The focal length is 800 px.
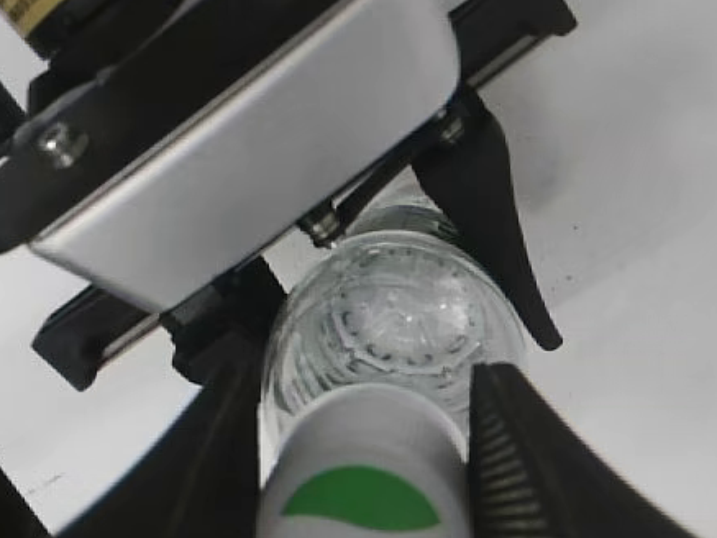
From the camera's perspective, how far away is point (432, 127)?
19.0 cm

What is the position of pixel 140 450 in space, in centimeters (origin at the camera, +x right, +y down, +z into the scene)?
(-8.2, 6.8, 30.7)

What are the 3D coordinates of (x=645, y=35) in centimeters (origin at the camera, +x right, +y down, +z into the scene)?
(8.9, -7.3, 24.9)

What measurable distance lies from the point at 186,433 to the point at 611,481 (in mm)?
49

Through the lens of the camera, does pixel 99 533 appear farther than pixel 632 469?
No

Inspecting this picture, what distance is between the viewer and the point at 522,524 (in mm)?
91

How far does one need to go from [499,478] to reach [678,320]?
18.8 cm

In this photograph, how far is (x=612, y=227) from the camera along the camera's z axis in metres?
0.263

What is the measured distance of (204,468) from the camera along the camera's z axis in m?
0.089

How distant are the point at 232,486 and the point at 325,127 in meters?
0.051

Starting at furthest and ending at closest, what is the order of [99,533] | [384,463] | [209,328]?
[209,328] > [384,463] > [99,533]

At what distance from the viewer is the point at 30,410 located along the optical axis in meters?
0.310

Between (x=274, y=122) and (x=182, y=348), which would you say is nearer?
(x=274, y=122)

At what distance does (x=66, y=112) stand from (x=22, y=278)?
7.39 inches

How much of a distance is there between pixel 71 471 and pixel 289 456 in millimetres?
227

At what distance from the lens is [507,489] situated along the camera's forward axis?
9.7 centimetres

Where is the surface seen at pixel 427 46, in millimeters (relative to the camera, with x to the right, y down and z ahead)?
(10, -32, 115)

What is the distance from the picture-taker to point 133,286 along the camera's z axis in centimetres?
12.4

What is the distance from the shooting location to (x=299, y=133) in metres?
0.116

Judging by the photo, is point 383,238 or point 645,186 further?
point 645,186

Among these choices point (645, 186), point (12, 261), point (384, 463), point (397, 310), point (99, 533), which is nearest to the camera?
point (99, 533)

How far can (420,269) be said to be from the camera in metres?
0.177
